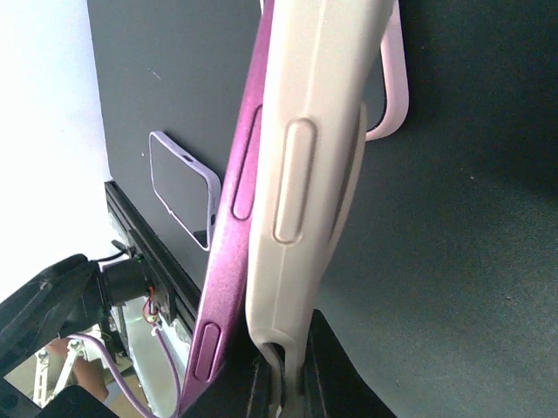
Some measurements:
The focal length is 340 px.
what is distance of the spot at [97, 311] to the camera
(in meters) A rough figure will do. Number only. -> 0.47
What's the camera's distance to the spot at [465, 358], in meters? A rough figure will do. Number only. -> 0.14
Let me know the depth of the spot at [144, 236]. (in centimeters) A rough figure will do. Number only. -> 52
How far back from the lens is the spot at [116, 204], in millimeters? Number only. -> 663
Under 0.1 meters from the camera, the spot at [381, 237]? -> no
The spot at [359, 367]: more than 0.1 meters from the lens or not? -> yes
